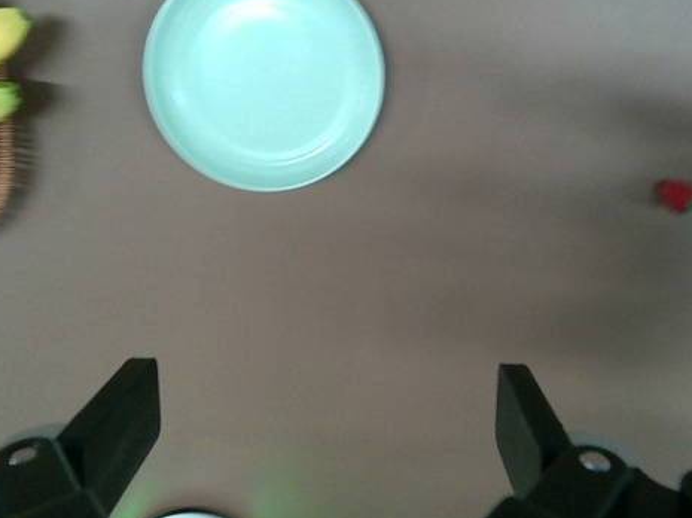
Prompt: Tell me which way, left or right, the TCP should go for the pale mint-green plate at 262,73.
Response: left

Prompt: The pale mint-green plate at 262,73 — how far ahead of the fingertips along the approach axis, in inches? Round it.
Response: 14 inches

